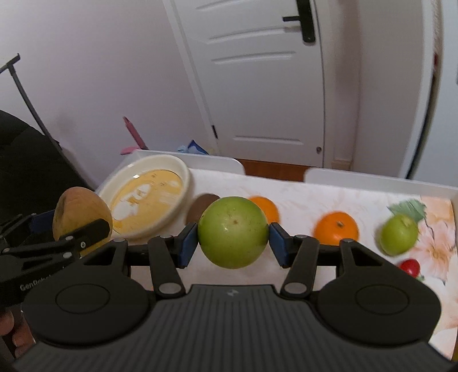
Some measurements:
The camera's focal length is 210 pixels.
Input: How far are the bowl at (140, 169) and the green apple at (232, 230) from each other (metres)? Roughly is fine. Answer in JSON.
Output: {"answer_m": 0.38}
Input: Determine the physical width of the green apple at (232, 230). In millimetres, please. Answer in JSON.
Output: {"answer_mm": 44}
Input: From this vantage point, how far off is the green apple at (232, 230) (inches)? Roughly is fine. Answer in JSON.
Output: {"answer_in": 5}
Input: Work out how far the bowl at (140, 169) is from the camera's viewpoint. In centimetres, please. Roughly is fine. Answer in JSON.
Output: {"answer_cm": 44}
